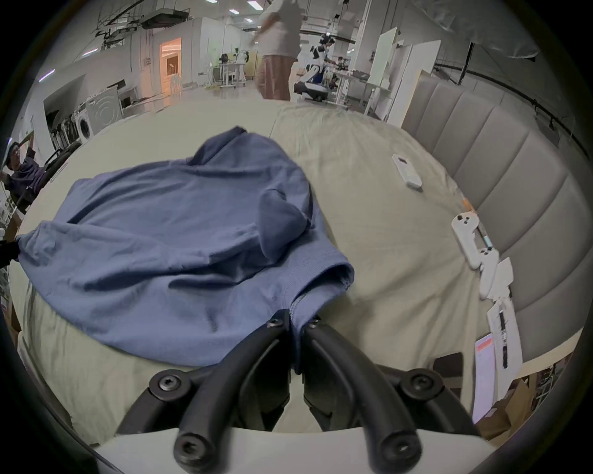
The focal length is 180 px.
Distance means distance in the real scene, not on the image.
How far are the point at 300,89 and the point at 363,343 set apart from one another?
398.5 cm

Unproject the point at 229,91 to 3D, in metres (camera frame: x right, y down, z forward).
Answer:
(-1.636, -3.569, 3.116)

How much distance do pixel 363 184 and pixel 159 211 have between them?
0.342 meters

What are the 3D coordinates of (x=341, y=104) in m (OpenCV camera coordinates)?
(0.927, -2.770, 2.910)

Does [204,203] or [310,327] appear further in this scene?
[204,203]

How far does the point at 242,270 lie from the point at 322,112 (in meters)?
0.703

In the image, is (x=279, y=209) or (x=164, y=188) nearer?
(x=279, y=209)

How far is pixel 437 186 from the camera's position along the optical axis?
373mm

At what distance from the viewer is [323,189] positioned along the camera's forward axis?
272 millimetres

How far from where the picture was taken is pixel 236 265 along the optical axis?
6.53 inches

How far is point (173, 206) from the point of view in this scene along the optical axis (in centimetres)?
20.9

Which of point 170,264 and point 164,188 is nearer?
point 170,264

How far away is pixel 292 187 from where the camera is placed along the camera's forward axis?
23.7cm

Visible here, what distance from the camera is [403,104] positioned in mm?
1834

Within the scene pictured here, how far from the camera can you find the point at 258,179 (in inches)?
9.74

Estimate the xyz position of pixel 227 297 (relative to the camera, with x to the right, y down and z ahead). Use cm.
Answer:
(-6.6, 5.7, 15.3)

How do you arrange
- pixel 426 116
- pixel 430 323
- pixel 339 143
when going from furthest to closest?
pixel 426 116 → pixel 339 143 → pixel 430 323

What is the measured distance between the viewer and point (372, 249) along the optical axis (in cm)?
21.7

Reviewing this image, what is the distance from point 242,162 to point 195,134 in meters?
0.250

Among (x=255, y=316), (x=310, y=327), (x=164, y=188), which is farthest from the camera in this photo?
(x=164, y=188)

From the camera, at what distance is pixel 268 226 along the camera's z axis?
152mm

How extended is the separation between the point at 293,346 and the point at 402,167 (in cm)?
45.5

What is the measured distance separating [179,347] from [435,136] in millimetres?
901
